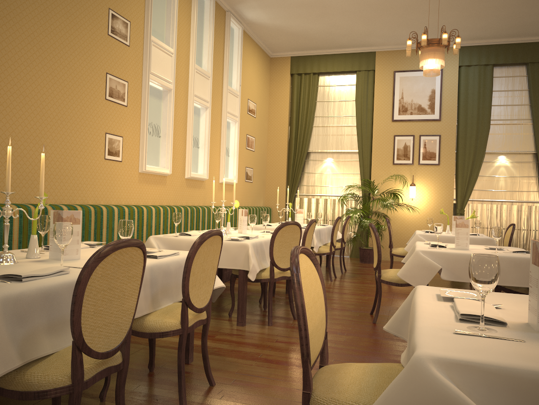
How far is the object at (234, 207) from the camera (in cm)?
512.3
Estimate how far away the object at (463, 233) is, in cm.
434.2
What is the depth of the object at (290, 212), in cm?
775.1
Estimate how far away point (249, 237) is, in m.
4.603
